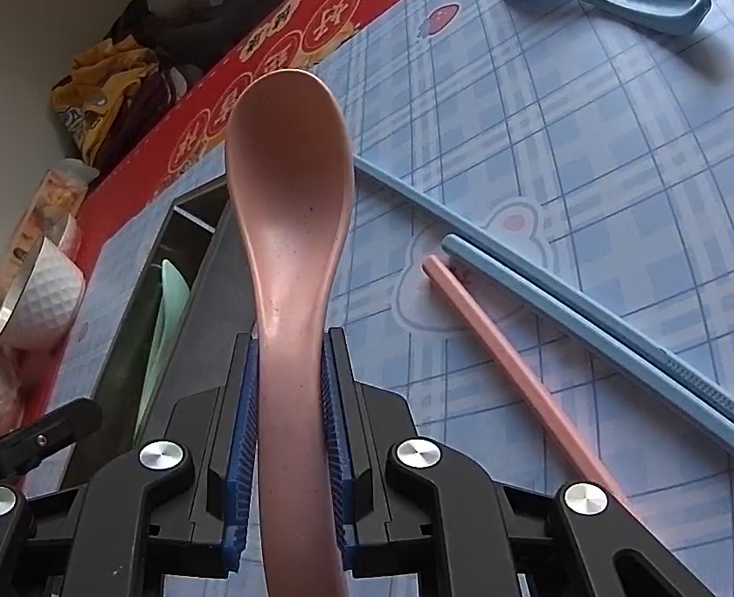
Distance from camera to the pink chopstick at column 506, row 359 minus distance to the pink spoon at column 291, row 184: what is it? (in centimetres) Leave out the unit.
Answer:
2.4
Between the spot at column 474, row 303 and the spot at column 180, row 106, which is at greater depth?
Answer:
spot at column 180, row 106
What is the distance between the camera and the spot at column 122, row 211? (in centimetres) Leave out the unit.
Answer:
60.8
The spot at column 495, row 225 or the spot at column 652, row 507: which one is farther away from the camera?
Answer:
spot at column 495, row 225
